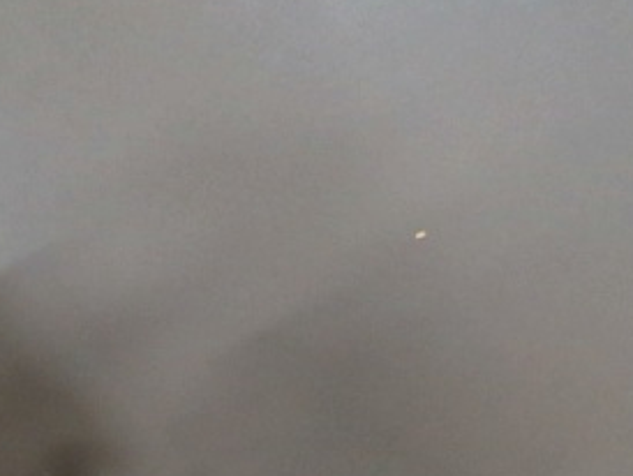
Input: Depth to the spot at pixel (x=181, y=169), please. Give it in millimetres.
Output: 577 millimetres
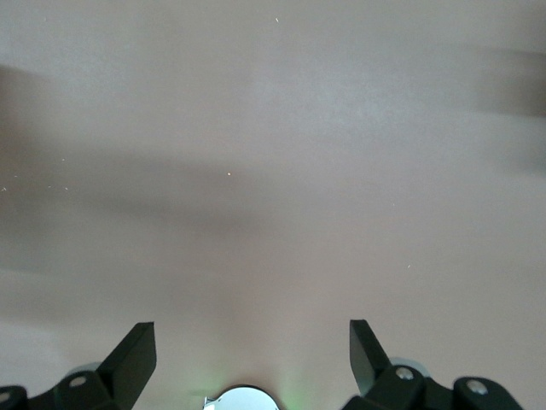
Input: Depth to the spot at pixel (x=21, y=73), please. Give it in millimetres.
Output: 581 millimetres
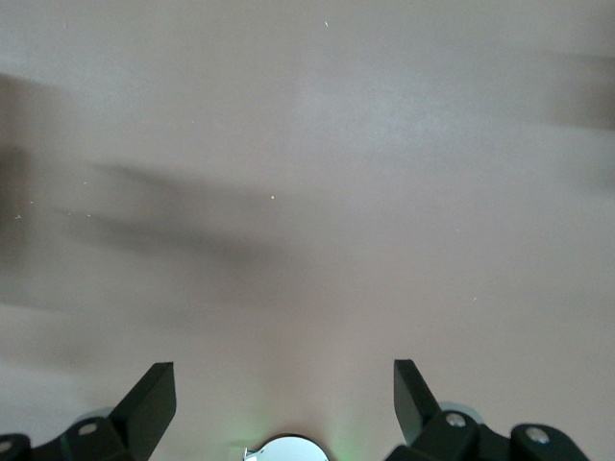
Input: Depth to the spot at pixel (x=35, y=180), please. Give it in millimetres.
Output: 615 millimetres
